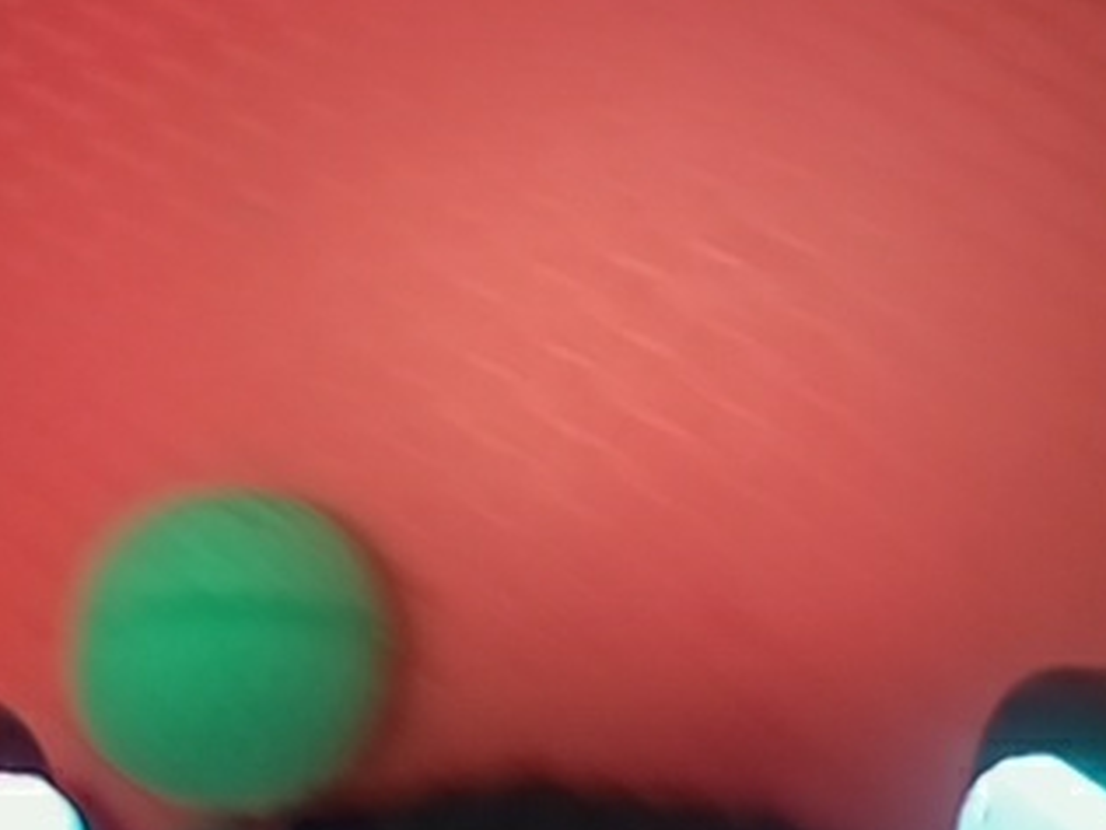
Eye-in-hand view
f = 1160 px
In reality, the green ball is 3.8 centimetres wide.
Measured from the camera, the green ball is 13.5 centimetres away.
